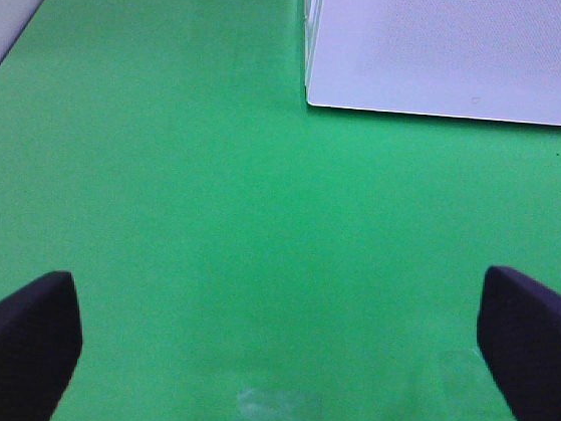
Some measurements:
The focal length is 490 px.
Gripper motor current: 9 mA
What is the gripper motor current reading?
The gripper motor current is 9 mA.
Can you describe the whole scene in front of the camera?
The view is mostly a plain green surface with a few faint, pale smudges near the bottom. A flat, pale lavender-grey object with a straight edge is at the top right, and a small pale area shows in the top left corner. Two dark, rounded gripper fingertips reach in from the lower left and lower right.
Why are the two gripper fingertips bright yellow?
They aren't yellow; they're black.
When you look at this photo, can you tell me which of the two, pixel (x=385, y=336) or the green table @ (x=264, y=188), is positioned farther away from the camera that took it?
the green table @ (x=264, y=188)
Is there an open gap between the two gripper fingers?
Yes, the fingers are apart with an open gap between them.
